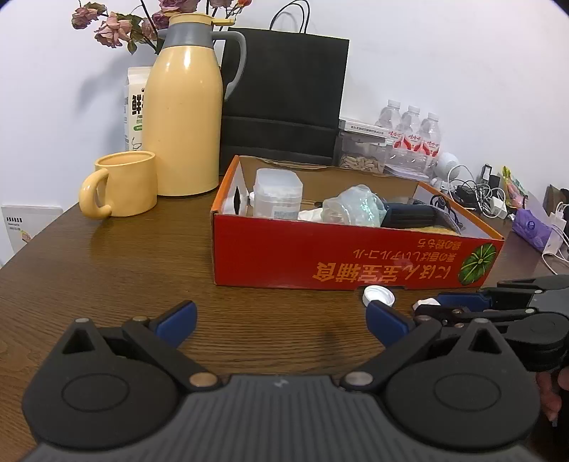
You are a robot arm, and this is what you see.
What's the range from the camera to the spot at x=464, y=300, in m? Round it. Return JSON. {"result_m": 0.19}
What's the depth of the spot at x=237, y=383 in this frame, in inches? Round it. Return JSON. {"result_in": 2}
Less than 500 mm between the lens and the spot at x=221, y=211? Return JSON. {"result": true}
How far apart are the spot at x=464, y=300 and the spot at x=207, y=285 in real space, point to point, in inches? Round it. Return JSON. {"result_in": 9}
